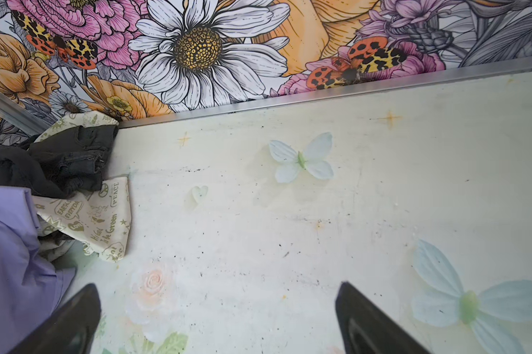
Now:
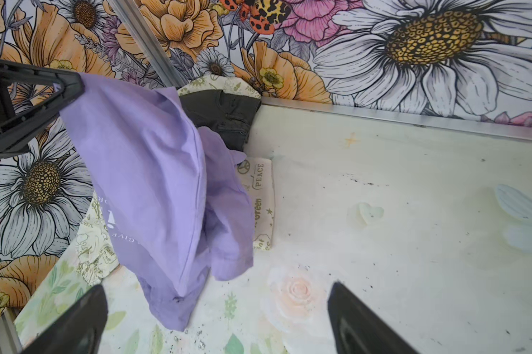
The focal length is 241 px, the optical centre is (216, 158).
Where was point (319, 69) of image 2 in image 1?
[148, 88]
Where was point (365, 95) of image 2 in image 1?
[190, 99]
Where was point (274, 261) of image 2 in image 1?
[134, 264]
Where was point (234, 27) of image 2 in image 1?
[63, 68]
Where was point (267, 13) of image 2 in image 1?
[80, 51]
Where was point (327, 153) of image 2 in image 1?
[169, 155]
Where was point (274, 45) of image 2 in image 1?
[104, 77]
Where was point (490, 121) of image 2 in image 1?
[269, 96]
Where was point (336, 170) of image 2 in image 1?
[175, 167]
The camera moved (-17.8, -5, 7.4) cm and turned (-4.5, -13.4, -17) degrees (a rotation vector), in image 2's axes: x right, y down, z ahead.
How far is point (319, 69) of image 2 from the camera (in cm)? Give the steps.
Match in image 1: (148, 88)
Lens distortion: small, but non-square pixels can throw off triangulation
Estimated depth ~ 48.4 cm
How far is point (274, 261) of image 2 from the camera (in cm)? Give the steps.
Match in image 1: (134, 264)
Lens distortion: small, but non-square pixels can throw off triangulation
Estimated depth ~ 39.4 cm
